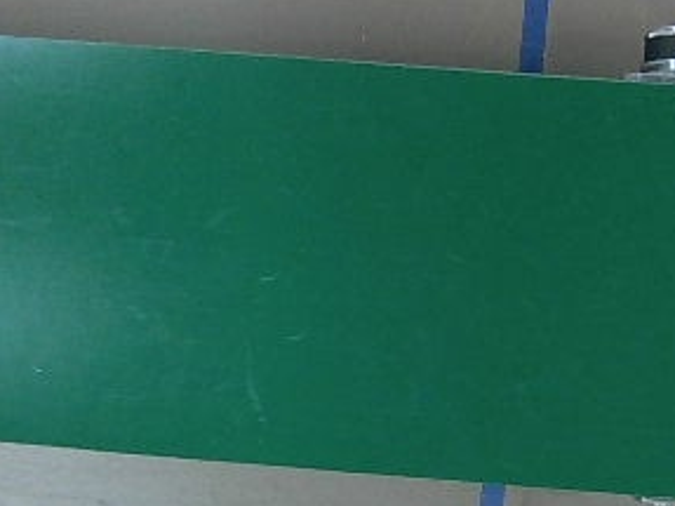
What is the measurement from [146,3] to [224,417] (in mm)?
187

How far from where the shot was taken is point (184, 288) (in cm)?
39.8

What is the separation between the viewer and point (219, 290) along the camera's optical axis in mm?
397

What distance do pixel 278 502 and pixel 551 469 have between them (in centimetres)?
12.9

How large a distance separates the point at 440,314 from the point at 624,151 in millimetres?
87

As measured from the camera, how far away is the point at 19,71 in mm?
408

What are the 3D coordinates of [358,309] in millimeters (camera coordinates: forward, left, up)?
(393, -8, -21)

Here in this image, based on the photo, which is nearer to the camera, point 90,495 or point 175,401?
point 175,401

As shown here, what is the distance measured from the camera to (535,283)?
38.9cm

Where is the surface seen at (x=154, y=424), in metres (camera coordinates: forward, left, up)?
(0.394, 0.067, -0.062)

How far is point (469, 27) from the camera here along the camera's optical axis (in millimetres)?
464

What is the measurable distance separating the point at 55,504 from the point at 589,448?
229 millimetres

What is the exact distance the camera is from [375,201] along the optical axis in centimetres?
39.5

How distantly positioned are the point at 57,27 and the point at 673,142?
25.9cm

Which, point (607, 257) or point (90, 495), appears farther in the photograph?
point (90, 495)

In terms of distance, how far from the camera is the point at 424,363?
0.39 metres

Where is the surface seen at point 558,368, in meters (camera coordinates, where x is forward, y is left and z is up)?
(0.386, -0.079, -0.041)

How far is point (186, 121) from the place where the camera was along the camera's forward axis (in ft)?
1.32

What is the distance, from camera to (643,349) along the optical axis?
385mm

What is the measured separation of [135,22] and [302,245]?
0.14m
